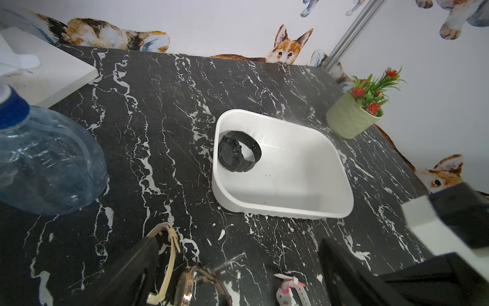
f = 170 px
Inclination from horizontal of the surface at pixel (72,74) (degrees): 3°
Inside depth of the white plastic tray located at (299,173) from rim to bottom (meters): 0.06 meters
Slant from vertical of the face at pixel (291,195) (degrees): 88°
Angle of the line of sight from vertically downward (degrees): 39°
